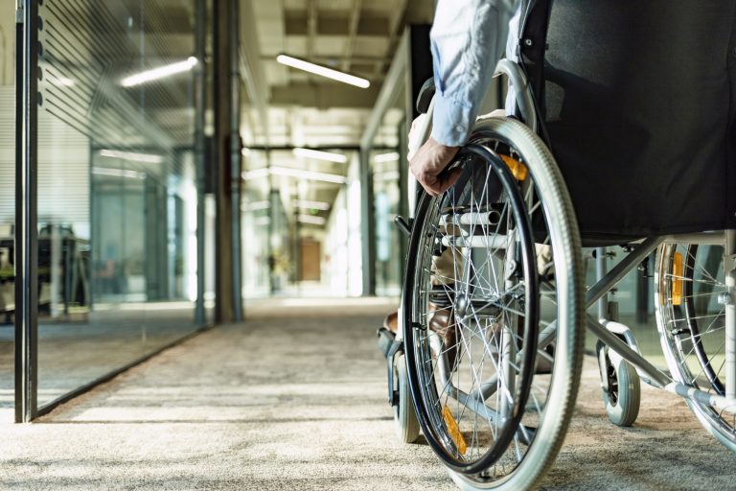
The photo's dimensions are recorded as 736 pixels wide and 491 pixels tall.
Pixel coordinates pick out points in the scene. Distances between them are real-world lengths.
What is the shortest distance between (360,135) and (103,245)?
10.6 m

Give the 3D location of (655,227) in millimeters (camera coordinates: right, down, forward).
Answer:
(420, -26, 988)

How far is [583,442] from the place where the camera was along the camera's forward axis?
1.43 m

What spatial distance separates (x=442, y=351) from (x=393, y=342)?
9.1 inches

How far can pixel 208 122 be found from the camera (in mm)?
4984

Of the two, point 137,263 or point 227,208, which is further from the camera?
point 227,208

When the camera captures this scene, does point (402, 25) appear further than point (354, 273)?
No

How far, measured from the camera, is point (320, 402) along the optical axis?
6.41 ft

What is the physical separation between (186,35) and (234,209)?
1.65 metres

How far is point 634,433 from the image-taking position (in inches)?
59.2

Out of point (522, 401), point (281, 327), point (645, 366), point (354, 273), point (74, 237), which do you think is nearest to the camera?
point (522, 401)

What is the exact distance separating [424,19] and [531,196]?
7.55 m

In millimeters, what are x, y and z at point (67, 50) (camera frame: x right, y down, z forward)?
(-944, -613, 2123)

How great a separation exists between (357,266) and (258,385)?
971 centimetres

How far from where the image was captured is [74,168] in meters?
2.19

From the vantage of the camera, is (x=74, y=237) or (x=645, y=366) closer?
(x=645, y=366)

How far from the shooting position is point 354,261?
41.1ft

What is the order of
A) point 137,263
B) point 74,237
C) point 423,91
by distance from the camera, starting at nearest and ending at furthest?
point 423,91
point 74,237
point 137,263

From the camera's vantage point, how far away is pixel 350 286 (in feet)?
41.8

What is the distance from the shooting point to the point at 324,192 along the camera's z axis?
63.0ft

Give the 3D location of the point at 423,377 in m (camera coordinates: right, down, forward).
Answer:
(0.10, 0.25, 1.26)

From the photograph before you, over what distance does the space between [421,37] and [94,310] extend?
13.1 ft

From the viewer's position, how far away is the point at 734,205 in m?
1.01
